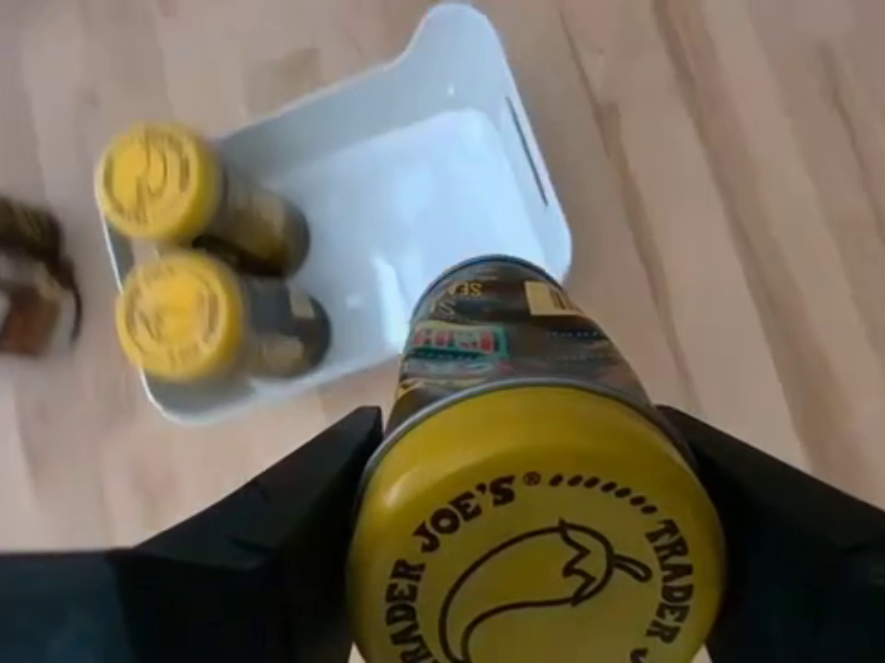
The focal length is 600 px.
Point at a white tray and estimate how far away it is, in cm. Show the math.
Location: (402, 157)
Edge pixels: (275, 114), (389, 358)
Size in the image = sqrt((389 - 275)^2 + (358 - 114)^2) = 269 px
Physical size: about 13.5 cm
Depth = focal length * physical size / size in the image = 600 * 13.5 / 269 = 30.1 cm
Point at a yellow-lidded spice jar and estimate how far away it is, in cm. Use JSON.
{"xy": [176, 201], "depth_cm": 23.1}
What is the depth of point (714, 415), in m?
0.300
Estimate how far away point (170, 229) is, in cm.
23.1
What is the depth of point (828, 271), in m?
0.298
